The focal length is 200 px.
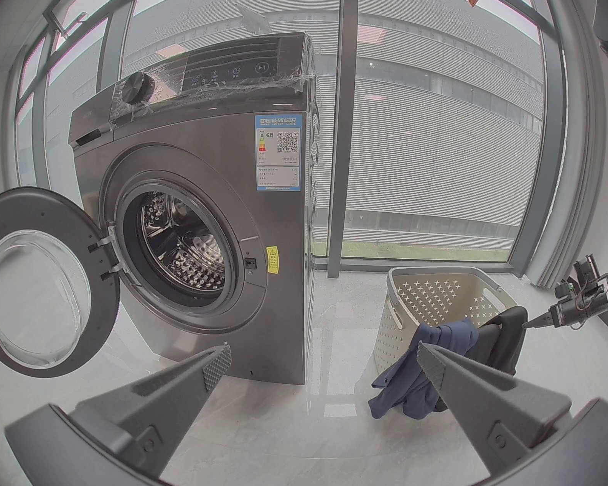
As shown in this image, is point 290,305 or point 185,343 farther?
point 185,343

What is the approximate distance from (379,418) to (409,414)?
0.093m

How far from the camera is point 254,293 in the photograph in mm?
396

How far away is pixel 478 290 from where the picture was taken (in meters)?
0.520

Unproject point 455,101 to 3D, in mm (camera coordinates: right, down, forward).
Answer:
(818, -795, 767)

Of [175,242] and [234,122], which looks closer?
[234,122]

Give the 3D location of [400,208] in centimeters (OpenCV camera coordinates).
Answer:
(56.3, -20.7, 107.8)

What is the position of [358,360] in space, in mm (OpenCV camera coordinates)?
(195, 428, 642)

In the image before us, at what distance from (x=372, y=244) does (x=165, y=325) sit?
1.109 meters

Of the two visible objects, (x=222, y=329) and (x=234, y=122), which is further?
(x=222, y=329)

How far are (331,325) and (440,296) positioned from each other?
0.454 metres

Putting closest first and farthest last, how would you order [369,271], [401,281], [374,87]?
[401,281] < [374,87] < [369,271]

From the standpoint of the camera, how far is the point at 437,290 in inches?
22.96

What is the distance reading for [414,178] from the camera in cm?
99.4

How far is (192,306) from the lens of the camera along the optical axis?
0.450 m

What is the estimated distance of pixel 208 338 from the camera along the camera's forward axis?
1.572ft

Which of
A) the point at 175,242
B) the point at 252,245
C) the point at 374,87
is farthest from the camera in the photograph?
the point at 374,87

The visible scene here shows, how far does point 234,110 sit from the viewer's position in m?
0.248

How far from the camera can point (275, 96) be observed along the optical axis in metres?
0.236

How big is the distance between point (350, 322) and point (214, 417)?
2.058 feet

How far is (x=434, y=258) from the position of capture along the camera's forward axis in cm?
119.7

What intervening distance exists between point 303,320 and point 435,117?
117.8cm

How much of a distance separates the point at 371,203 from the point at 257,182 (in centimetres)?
91.9
